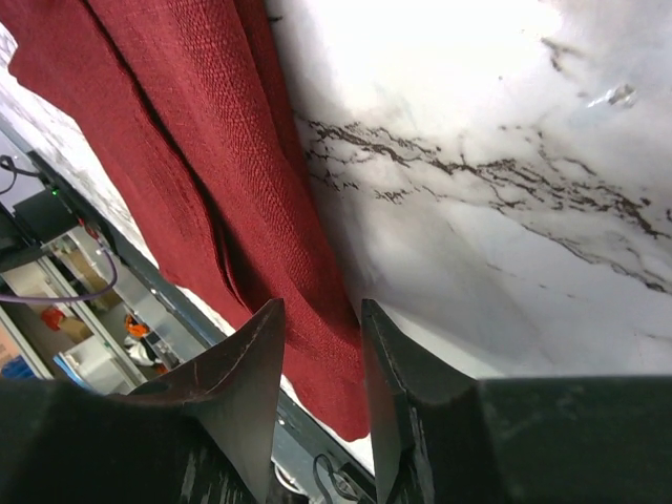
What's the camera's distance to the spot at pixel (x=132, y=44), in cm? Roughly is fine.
15 centimeters.

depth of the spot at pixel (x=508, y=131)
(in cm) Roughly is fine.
8 centimeters.

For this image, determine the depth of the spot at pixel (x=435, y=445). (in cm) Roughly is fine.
5 centimeters.

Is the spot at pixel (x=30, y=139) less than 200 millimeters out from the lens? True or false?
False.

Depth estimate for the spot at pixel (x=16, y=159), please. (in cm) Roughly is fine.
70 centimeters.

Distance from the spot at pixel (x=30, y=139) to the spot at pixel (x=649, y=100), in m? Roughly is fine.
0.65 meters.

